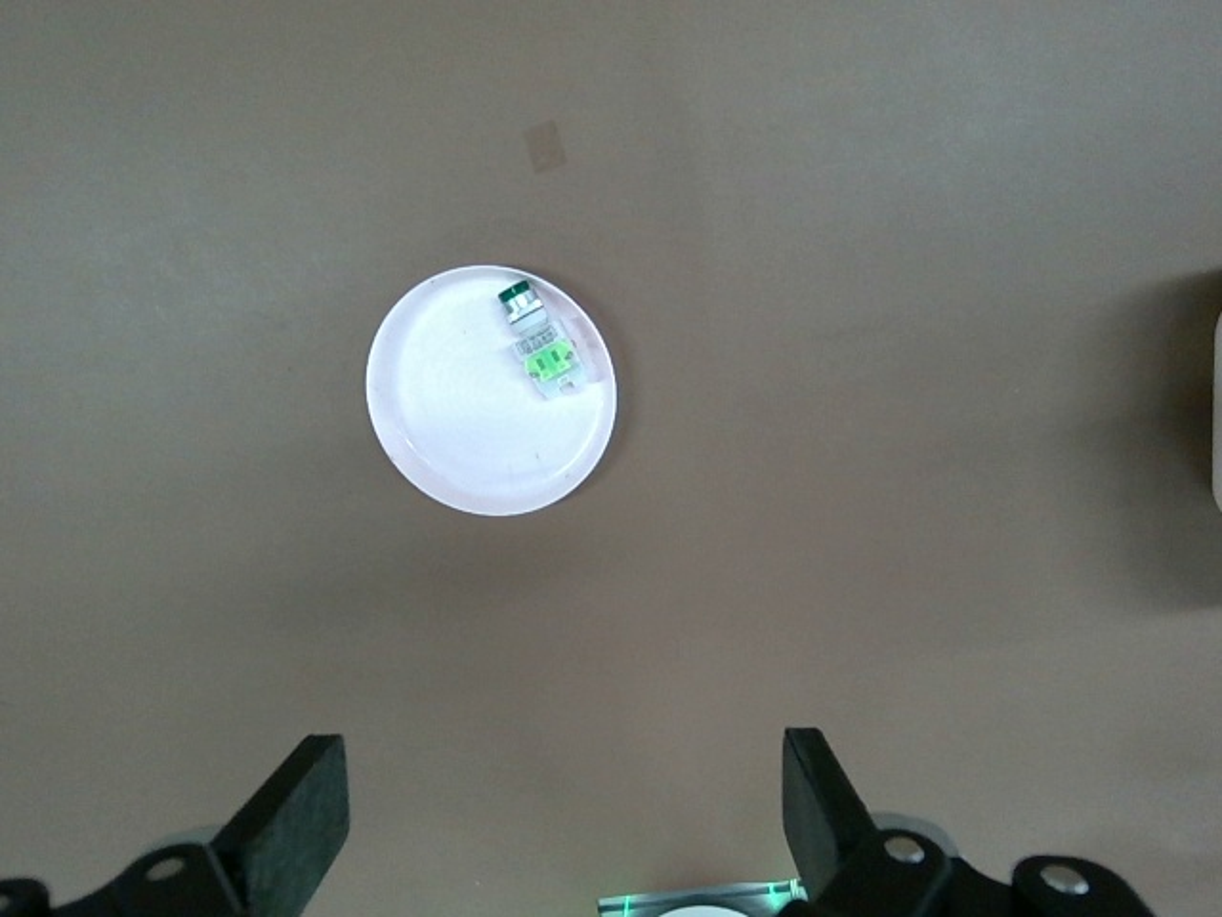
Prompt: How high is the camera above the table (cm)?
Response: approx. 54.3 centimeters

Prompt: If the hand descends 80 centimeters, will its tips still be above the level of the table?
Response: no

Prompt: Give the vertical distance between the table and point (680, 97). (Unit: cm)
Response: approx. 0.0 centimeters

